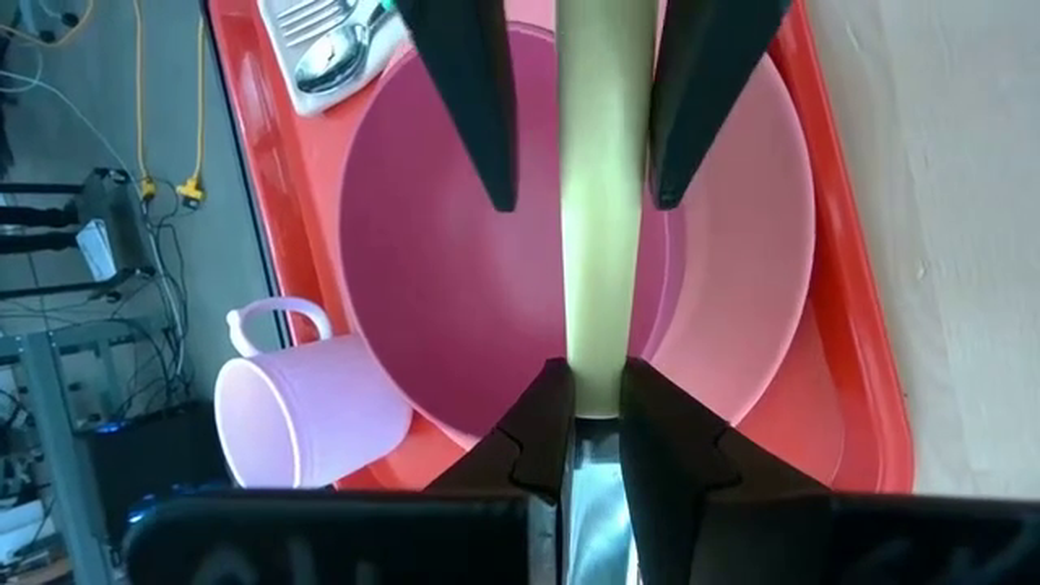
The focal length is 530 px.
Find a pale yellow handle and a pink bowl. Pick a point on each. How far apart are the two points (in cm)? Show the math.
Pale yellow handle: pixel (605, 26), depth ≈ 8.1 cm
Pink bowl: pixel (452, 265), depth ≈ 25.0 cm
Gap across the image ≈ 5.4 cm
Depth gap = 25.0 - 8.1 = 16.9 cm
Straight-line distance = √(gap across the image² + depth gap²) = √(5.4² + 16.9²) = 17.7 cm
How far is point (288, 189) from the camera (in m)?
0.387
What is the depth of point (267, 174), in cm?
38.2
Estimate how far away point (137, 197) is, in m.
2.738
